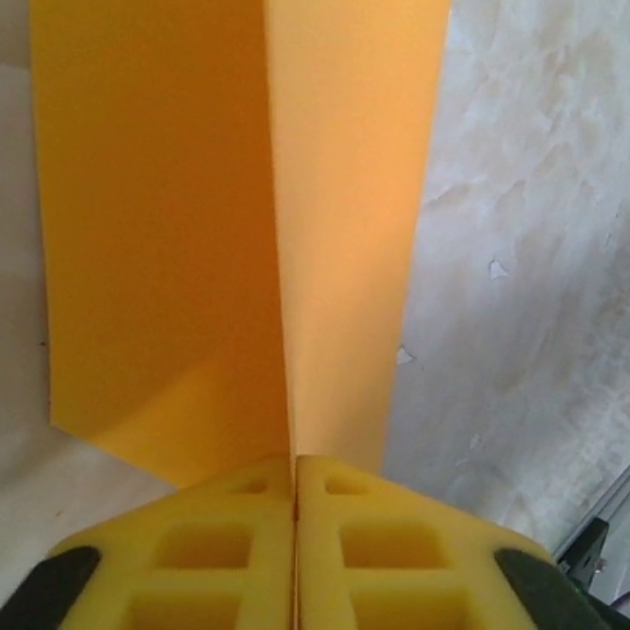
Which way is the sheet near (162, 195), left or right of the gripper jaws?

It's left for the sheet near (162, 195).

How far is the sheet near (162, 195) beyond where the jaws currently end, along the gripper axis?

About 0.5 cm, forward only.

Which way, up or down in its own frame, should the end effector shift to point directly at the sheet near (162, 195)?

Move the gripper up.

